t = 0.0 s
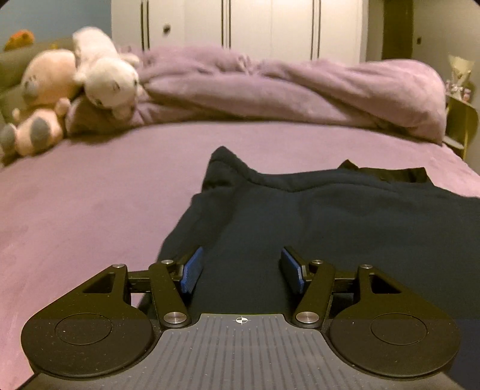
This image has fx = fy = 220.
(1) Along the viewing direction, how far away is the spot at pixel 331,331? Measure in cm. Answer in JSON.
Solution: {"result_cm": 5.3}
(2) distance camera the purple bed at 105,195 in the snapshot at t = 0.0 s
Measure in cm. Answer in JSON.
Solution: {"result_cm": 31.9}
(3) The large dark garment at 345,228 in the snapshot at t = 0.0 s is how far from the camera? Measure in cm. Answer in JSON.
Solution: {"result_cm": 17.8}
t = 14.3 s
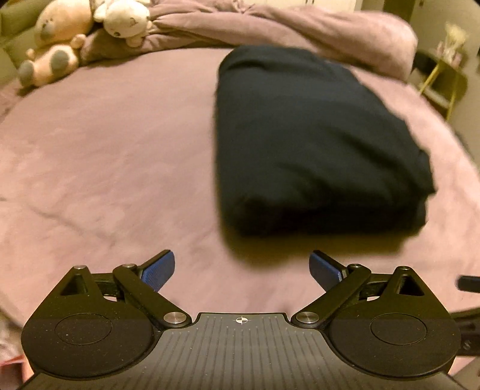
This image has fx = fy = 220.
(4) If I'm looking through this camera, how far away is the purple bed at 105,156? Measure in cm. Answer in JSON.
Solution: {"result_cm": 29.4}
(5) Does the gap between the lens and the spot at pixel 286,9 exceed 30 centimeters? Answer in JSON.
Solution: {"result": true}
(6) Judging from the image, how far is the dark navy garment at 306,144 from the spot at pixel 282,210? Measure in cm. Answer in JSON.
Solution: {"result_cm": 5.8}
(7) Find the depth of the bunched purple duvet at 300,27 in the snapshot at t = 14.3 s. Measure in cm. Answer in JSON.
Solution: {"result_cm": 55.7}
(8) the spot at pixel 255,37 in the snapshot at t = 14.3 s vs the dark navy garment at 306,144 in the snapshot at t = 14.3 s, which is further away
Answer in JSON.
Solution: {"result": "spot at pixel 255,37 in the snapshot at t = 14.3 s"}
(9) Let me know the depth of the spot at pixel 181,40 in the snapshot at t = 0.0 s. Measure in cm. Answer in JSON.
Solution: {"result_cm": 161.5}
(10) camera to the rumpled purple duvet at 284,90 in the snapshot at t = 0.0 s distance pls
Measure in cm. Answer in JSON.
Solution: {"result_cm": 52.5}
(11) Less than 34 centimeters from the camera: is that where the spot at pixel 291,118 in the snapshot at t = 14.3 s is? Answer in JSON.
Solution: {"result": true}
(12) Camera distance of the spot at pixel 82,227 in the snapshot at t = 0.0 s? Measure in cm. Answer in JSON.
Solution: {"result_cm": 25.6}
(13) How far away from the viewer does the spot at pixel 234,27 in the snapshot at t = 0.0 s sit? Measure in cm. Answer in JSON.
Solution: {"result_cm": 153.1}
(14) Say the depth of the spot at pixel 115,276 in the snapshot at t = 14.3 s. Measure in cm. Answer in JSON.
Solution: {"result_cm": 8.2}
